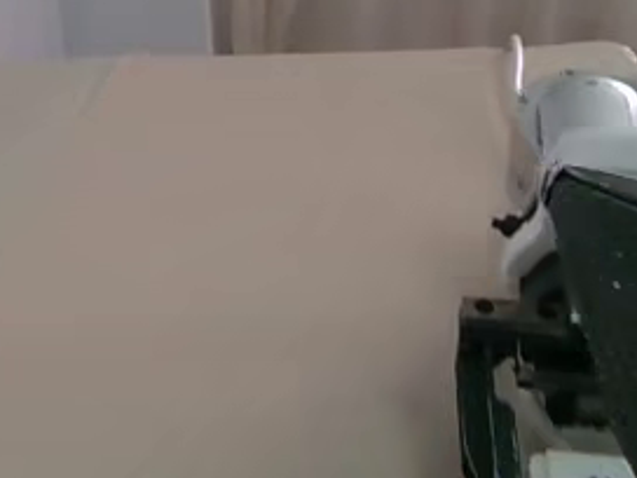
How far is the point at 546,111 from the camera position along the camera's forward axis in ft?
1.119

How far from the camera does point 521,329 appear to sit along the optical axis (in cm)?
33.4

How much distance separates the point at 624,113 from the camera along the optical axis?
1.060ft

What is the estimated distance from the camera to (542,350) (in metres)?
0.339
